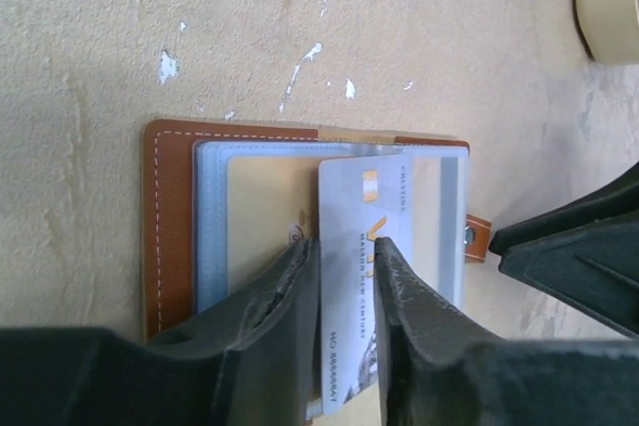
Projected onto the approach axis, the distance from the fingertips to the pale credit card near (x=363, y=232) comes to 17 millimetres.
